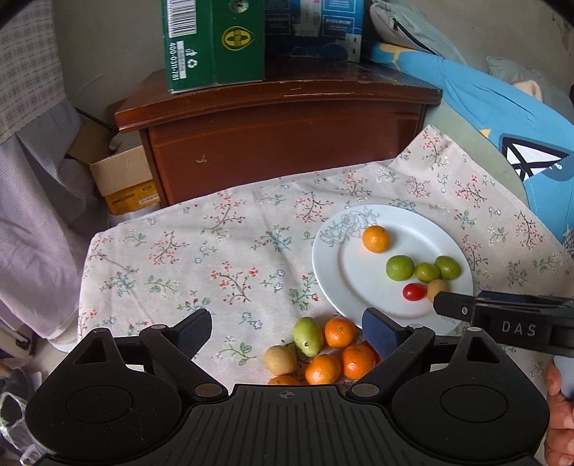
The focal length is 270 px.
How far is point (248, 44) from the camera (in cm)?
22.9
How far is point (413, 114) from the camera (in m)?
0.375
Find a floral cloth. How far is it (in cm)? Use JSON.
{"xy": [232, 253], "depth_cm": 31.3}
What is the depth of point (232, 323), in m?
0.253
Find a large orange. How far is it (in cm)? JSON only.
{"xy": [339, 331], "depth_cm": 22.5}
